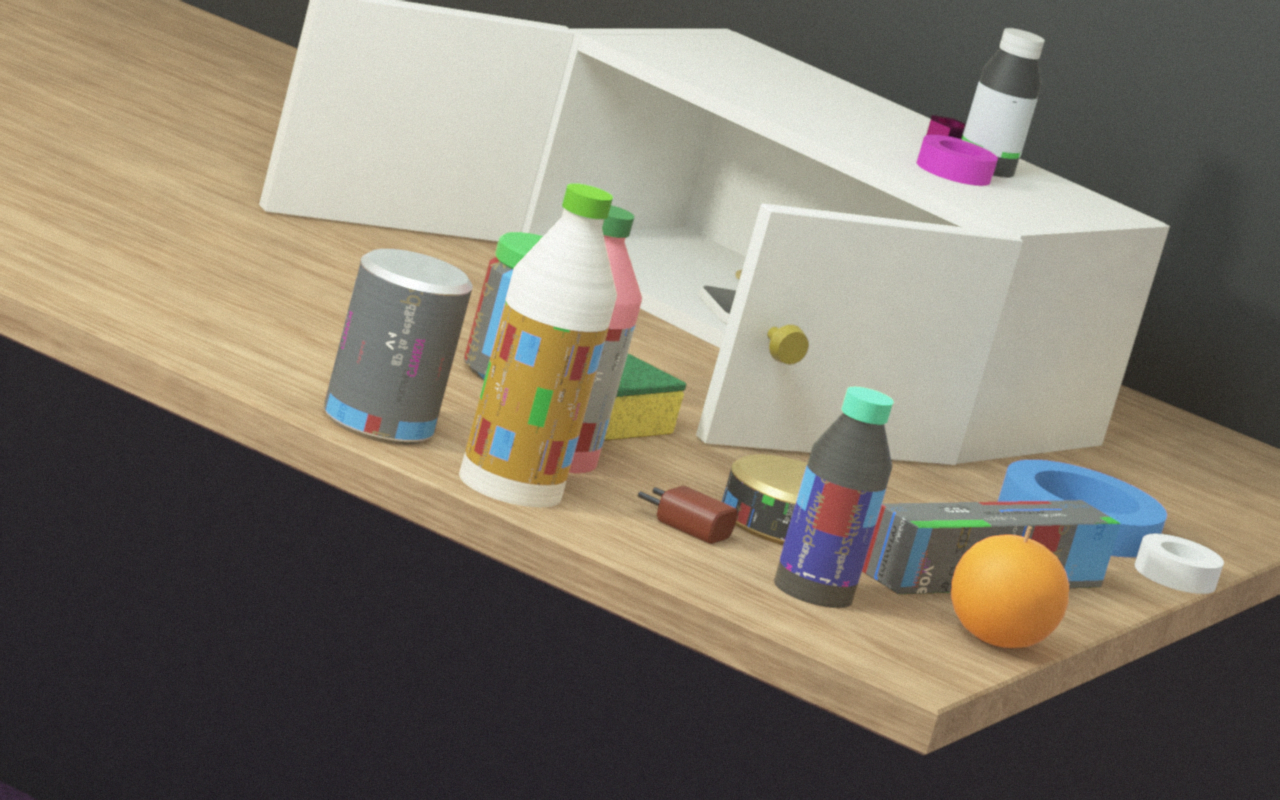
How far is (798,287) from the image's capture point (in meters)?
3.13

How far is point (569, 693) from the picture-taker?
3.87 meters

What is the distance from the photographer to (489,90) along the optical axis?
11.294ft

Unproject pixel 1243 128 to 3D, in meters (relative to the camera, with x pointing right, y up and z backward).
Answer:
(0.458, 0.206, -3.508)

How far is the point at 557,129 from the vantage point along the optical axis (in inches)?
136.75

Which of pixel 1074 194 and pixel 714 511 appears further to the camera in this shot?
pixel 1074 194

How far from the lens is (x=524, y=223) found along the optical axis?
349.7cm

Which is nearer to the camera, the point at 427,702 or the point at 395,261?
the point at 395,261

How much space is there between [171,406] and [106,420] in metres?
1.07

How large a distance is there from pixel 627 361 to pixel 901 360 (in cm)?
19.4

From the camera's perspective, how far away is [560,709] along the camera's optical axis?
12.710 feet

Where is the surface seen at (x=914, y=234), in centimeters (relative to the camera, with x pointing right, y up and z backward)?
(18.8, 11.3, -315.8)

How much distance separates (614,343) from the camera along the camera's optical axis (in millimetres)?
2991

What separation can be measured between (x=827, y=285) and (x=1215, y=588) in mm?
335

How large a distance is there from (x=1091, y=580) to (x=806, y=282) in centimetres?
28.1

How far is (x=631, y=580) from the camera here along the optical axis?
2856 millimetres

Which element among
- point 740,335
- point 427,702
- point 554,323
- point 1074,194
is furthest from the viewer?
point 427,702

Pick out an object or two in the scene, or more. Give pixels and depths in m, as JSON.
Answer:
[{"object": "bottle", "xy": [838, 504], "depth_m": 2.871}]
